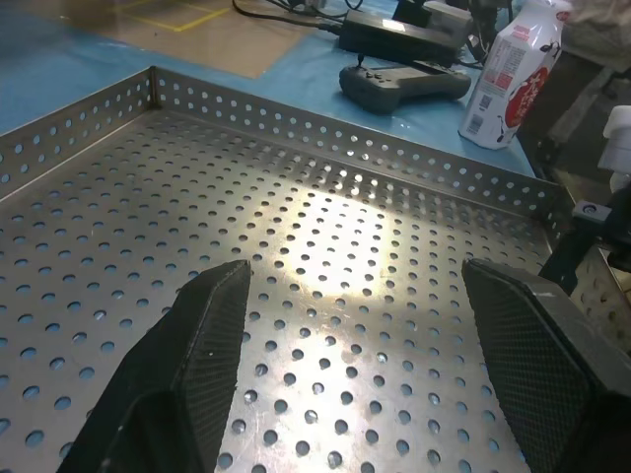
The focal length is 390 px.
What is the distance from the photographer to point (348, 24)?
0.640m

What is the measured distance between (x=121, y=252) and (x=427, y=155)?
259 mm

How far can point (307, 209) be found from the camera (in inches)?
12.08

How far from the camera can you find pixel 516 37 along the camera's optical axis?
1.402 feet

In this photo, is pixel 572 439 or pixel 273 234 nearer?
pixel 572 439

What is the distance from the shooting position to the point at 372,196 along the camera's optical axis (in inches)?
13.26

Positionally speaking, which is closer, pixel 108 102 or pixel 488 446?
pixel 488 446

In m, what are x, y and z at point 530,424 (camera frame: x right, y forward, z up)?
(0.039, 0.072, -0.035)

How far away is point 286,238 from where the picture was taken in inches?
10.95

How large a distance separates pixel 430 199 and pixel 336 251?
12.1cm

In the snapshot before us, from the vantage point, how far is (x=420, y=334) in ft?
0.782

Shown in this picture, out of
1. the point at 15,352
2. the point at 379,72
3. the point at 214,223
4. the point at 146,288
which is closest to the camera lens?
the point at 15,352

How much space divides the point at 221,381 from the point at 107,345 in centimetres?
15.2

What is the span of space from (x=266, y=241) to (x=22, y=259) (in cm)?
14.6

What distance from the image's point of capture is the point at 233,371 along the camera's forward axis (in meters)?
0.086

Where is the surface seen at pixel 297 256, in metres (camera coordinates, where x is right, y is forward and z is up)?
(-0.015, 0.267, -0.014)

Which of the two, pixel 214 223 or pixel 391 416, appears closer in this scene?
pixel 391 416

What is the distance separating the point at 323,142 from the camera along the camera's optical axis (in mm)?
362

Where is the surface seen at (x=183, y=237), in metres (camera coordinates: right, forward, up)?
(-0.091, 0.258, -0.001)

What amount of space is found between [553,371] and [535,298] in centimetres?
1.4

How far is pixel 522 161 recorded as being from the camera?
48.0 centimetres

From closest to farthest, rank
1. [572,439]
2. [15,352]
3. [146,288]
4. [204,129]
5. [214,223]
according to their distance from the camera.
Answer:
1. [572,439]
2. [15,352]
3. [146,288]
4. [214,223]
5. [204,129]

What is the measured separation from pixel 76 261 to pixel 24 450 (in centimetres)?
10.6
